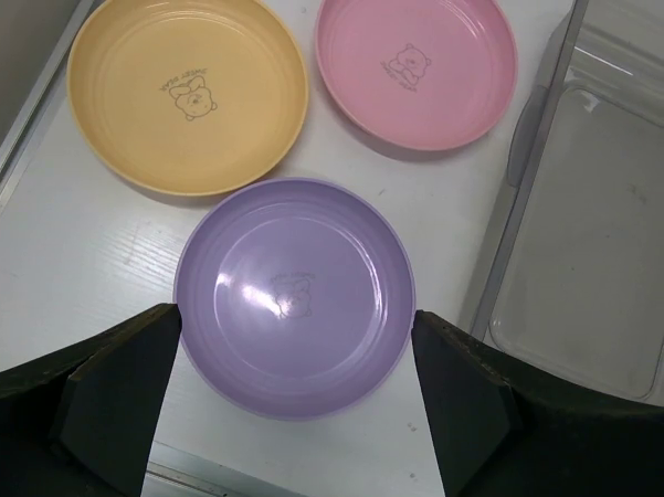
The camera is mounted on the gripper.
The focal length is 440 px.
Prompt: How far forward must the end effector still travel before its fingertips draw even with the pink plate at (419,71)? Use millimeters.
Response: 337 millimeters

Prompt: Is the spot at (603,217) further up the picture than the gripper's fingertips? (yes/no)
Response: yes

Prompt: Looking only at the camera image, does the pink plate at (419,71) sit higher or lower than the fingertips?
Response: higher

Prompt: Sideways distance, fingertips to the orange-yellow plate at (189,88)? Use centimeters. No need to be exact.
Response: left by 10 centimeters

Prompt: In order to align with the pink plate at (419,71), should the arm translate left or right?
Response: right

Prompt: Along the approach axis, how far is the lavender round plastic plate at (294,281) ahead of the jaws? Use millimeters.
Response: 148 millimeters

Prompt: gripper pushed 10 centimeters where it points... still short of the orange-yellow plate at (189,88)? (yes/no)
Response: yes

